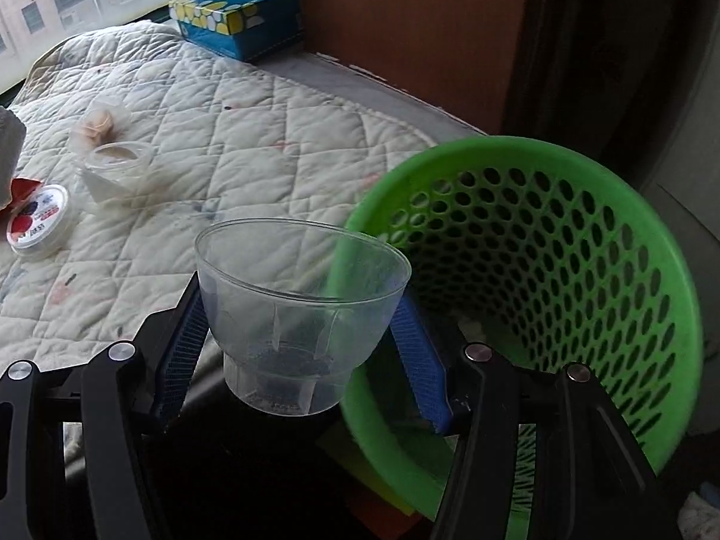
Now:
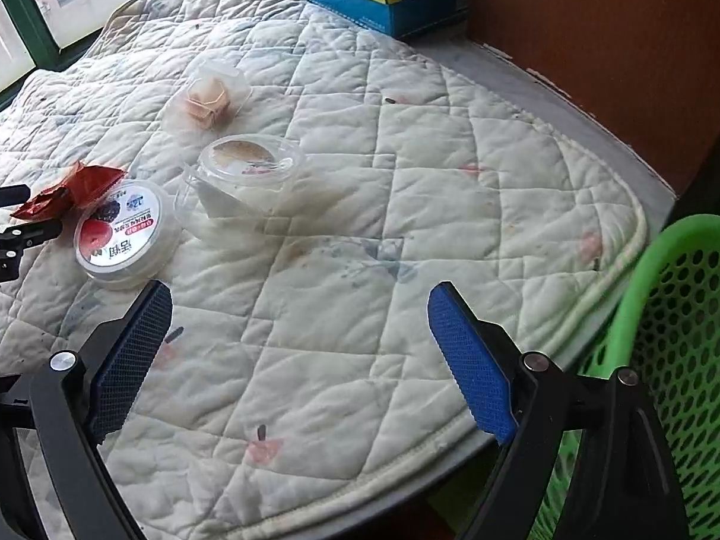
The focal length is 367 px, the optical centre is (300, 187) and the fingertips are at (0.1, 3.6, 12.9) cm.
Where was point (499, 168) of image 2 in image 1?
[302, 140]
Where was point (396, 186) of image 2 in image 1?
[220, 164]
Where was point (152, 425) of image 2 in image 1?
[54, 343]
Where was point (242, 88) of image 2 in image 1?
[124, 115]
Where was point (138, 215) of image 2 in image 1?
[49, 207]
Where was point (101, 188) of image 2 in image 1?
[25, 193]
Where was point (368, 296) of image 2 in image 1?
[191, 235]
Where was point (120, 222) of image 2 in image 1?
[37, 213]
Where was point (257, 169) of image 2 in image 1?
[118, 160]
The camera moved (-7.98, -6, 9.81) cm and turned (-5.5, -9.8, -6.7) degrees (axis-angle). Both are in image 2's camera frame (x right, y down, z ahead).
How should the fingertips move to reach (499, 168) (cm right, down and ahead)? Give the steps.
Match in image 1: (302, 140)
Lens distortion: too large to triangulate
Depth ≈ 24.3 cm
Right of the camera ≈ 14.8 cm
Down from the camera ≈ -1.4 cm
From the fingertips = (right, down, depth) - fingertips = (14.8, -1.4, 24.3) - (0.1, 3.6, 12.9) = (14.7, -5.0, 11.4) cm
Is that point where the fingertips would close? no
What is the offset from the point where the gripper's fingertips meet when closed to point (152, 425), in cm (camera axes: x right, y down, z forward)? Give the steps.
Match in image 1: (54, 343)
Lens distortion: too large to triangulate
Depth ≈ 16.9 cm
Right of the camera ≈ -8.7 cm
Down from the camera ≈ 14.0 cm
From the fingertips = (right, down, depth) - fingertips = (-8.7, 14.0, 16.9) - (0.1, 3.6, 12.9) = (-8.8, 10.4, 4.0) cm
Is that point where the fingertips would close? no
